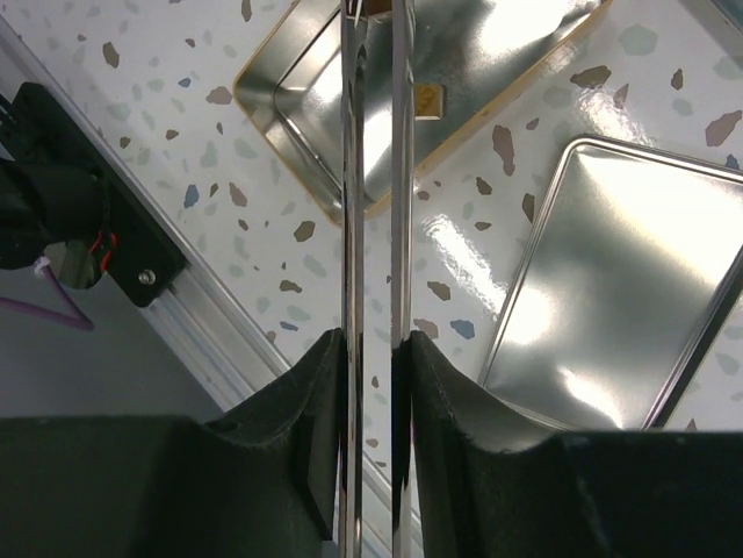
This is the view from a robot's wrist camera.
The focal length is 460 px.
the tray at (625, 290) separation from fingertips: 8.0 in
